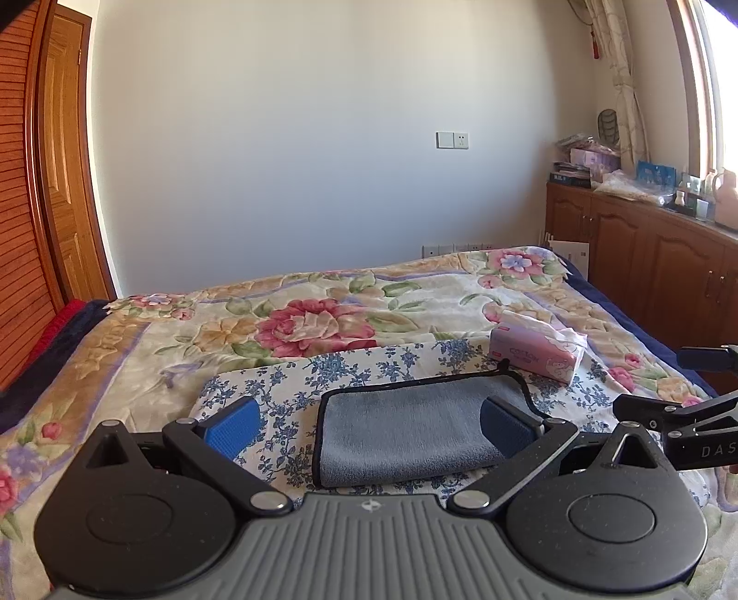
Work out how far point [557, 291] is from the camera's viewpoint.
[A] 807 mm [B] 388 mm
A

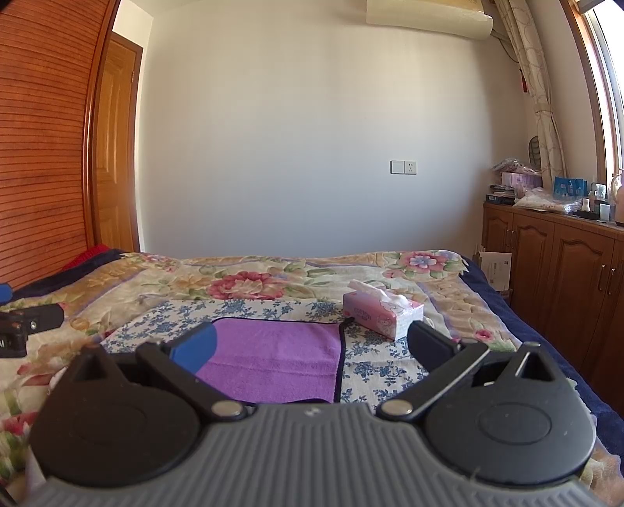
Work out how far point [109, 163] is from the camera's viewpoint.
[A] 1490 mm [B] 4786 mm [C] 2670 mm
A

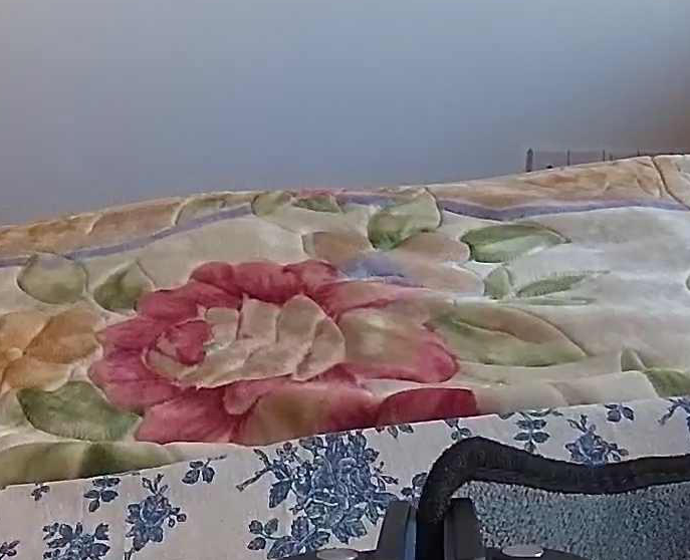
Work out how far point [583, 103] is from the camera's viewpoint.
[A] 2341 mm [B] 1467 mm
B

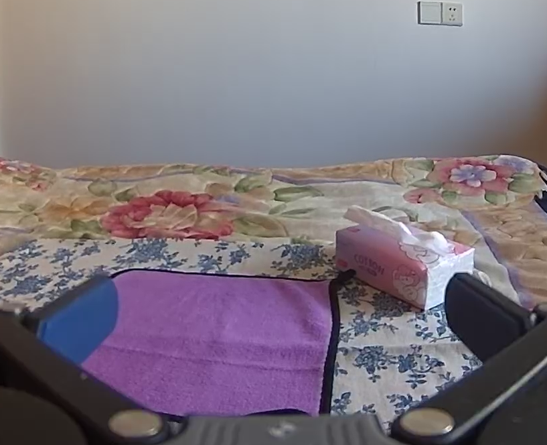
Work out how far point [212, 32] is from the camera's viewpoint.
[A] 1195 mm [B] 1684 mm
B

